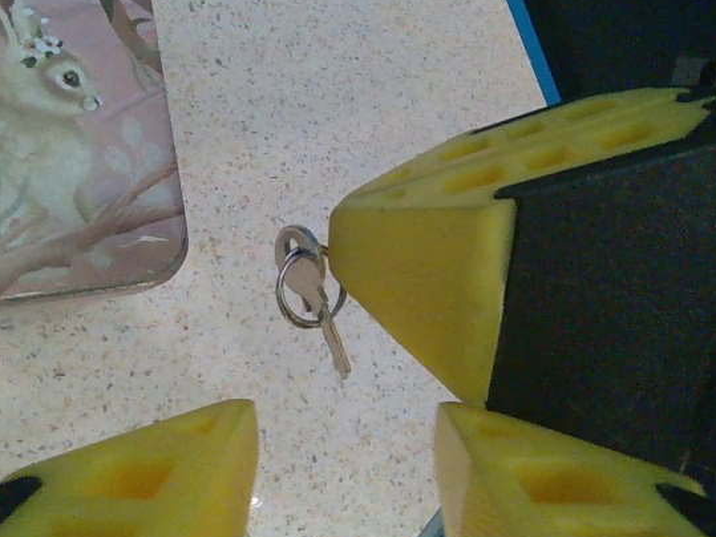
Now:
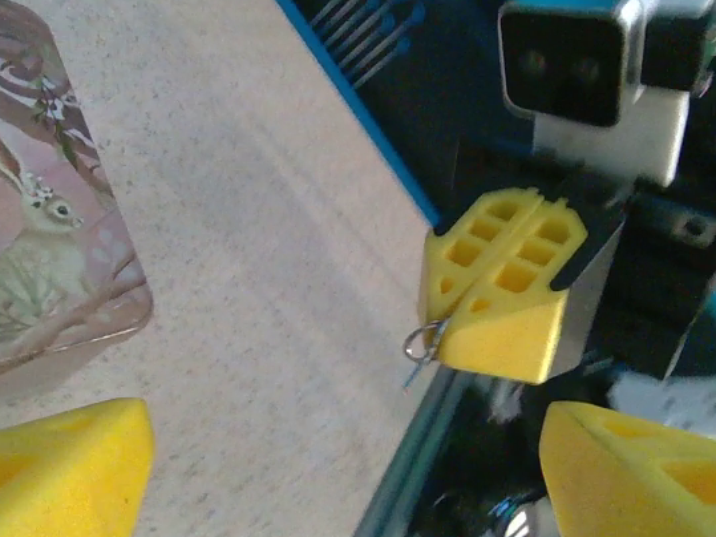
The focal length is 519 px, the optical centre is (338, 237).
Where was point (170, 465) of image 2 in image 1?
hidden
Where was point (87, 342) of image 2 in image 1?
[66, 295]
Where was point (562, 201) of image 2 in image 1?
moved
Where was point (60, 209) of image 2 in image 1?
[68, 76]
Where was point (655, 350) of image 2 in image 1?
moved
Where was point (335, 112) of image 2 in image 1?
[494, 20]
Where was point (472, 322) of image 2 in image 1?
moved
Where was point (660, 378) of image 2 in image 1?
moved
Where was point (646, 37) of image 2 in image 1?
moved
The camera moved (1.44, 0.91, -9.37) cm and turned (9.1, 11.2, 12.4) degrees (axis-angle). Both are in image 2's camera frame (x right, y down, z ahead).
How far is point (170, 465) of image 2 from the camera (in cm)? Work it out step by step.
Same point in image 1: hidden, so can't triangulate
Depth ~ 28.7 cm
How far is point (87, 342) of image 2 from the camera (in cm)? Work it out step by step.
Same point in image 1: (66, 295)
Lens distortion: small
Without the rotation = (66, 295) rotated by (-9.1, -11.2, -12.4) degrees = (-63, 476)
Parallax in x = -63 - 87 = -150 px
Pixels from centre = -63 - 338 = -401 px
Depth = (focal length * move right - pixels from centre * move ahead) / parallax = (519 * 1.44 - (-401) * (-9.37)) / (-150) = (747.36 - 3757.37) / (-150) = -3010.01 / (-150) = 20.1 cm
